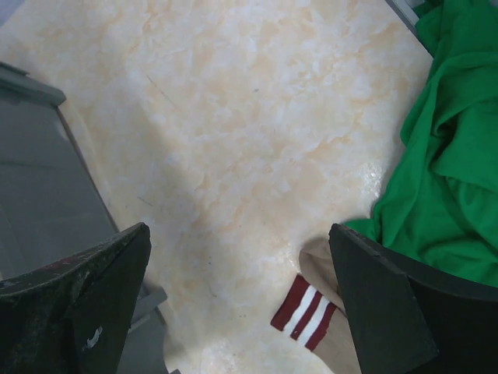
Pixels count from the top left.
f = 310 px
Input: Along the approach direction, how far is the grey bin at (39, 179) past the fingertips?
A. 281 millimeters
B. 36 millimeters
C. 71 millimeters
D. 142 millimeters
Output: D
Input: how far is the grey bin at (39, 179) off the gripper centerline, left or right?
A. 226 millimeters to the right
B. 226 millimeters to the left
Output: B
Input: State whether the green cloth at (451, 171) appears left or right of the gripper.
A. right
B. left
Output: A
Input: What's the forward offset of the green cloth at (451, 171) from the fingertips along the tool axis?
A. 59 millimeters
B. 31 millimeters
C. 109 millimeters
D. 17 millimeters
Output: C
